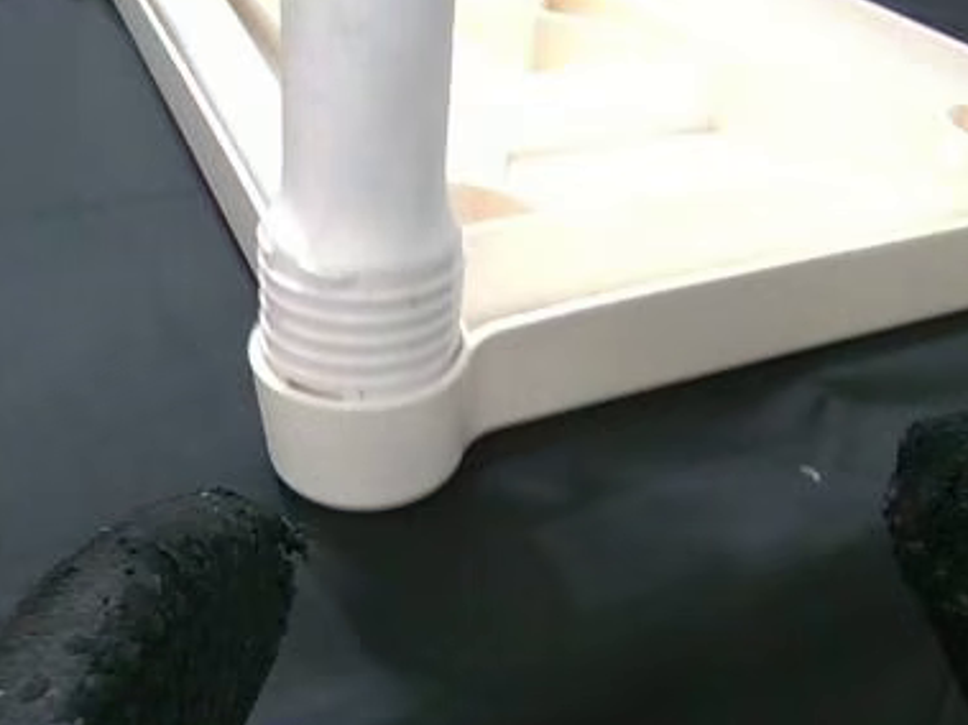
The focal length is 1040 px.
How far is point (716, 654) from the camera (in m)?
0.25
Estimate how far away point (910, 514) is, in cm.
10.1
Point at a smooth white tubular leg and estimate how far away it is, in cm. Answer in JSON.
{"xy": [356, 238], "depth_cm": 22.0}
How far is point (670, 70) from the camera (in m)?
0.45
